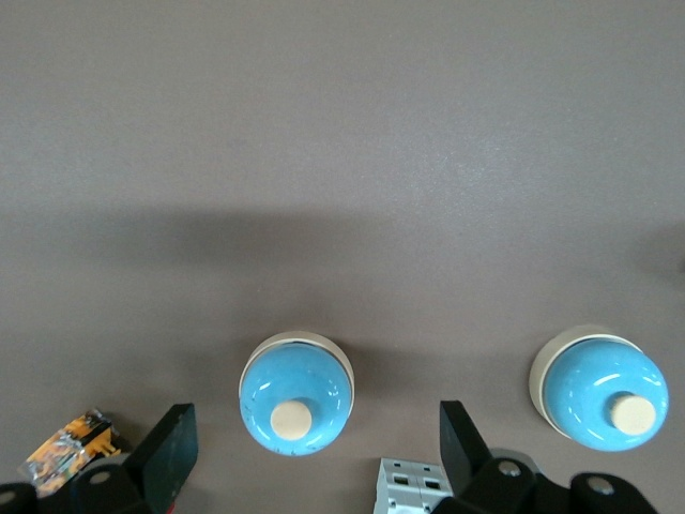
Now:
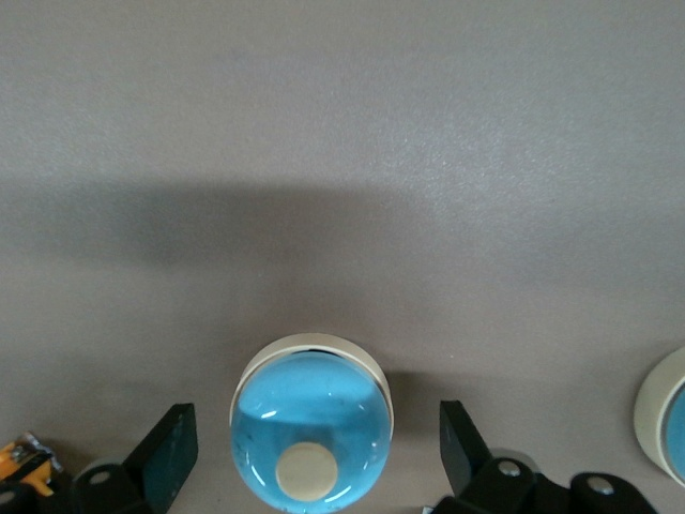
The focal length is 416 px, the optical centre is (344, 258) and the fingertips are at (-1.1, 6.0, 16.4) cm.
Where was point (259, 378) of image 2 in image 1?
[258, 362]
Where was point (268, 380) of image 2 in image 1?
[264, 363]
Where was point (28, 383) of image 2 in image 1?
[94, 372]
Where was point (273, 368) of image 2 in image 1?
[268, 355]
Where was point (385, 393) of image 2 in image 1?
[348, 371]
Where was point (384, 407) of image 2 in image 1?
[347, 381]
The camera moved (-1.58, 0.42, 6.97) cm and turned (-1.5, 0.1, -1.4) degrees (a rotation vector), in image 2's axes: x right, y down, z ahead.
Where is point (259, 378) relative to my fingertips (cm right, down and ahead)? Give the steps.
Match in image 1: (258, 362)
Lens distortion: small
Corrected for the turn = (258, 362) rotated by (1.5, -0.1, 1.4) degrees = (255, 348)
Shift in y = 348 - 378 = -30 px
Pixels from centre = 348 - 258 = 90 px
Depth = (focal length · move down - pixels from centre · move ahead) / shift = (416 · 0.42 - 90 · 6.97) / (-30) = (174.72 - 627.3) / (-30) = -452.58 / (-30) = 15.1 cm
Right of the camera = (x - centre x) · depth / focal length = (259 - 344) · 15.1 / 416 = -3.1 cm
Down from the camera = (y - centre y) · depth / focal length = (378 - 258) · 15.1 / 416 = 4.4 cm
From the fingertips = (right, down, depth) - fingertips = (-3.1, 4.4, 15.1) - (-1.1, 6.0, 16.4) = (-2.0, -1.6, -1.3) cm
Would the fingertips close on that exact spot? maybe
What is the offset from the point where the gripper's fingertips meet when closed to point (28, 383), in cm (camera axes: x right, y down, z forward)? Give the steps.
Match in image 1: (94, 372)
Lens distortion: small
Corrected for the turn = (94, 372) rotated by (1.5, -0.1, 1.4) degrees = (92, 354)
Shift in x = 92 - 28 = 64 px
Pixels from centre = 92 - 344 = -252 px
Depth = (focal length · move right - pixels from centre · move ahead) / shift = (416 · (-1.58) - (-252) · 6.97) / 64 = (-657.28 - (-1756.44)) / 64 = 1099.16 / 64 = 17.2 cm
Right of the camera ≈ -13.3 cm
Down from the camera ≈ 5.2 cm
From the fingertips = (right, down, depth) - fingertips = (-13.3, 5.2, 17.2) - (-1.1, 6.0, 16.4) = (-12.2, -0.8, 0.8) cm
Would the fingertips close on that exact spot? no
